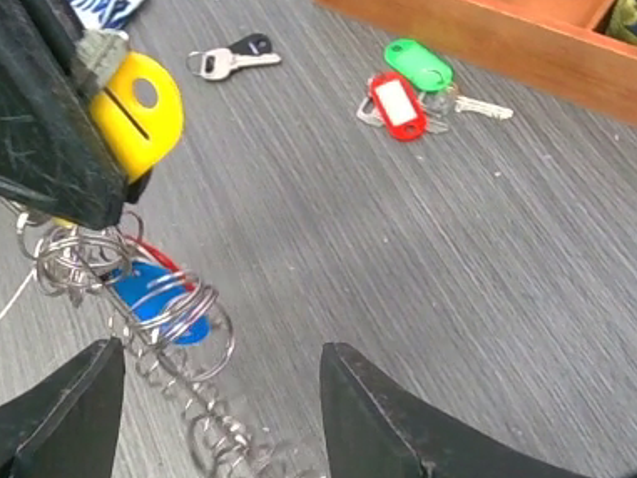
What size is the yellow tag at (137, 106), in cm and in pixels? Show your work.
True span: about 1.8 cm
Endpoints: (117, 70), (166, 156)
Span in pixels = sqrt((166 - 117)^2 + (156 - 70)^2) = 99 px
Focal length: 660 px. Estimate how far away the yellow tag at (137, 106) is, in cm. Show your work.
Depth = focal length * true span / span in pixels = 660 * 1.8 / 99 = 12.0 cm
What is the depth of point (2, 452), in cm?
8.4
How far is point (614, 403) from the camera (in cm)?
29.9
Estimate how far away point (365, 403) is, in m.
0.104
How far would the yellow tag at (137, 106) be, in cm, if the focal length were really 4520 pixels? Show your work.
Depth = focal length * true span / span in pixels = 4520 * 1.8 / 99 = 82.2 cm
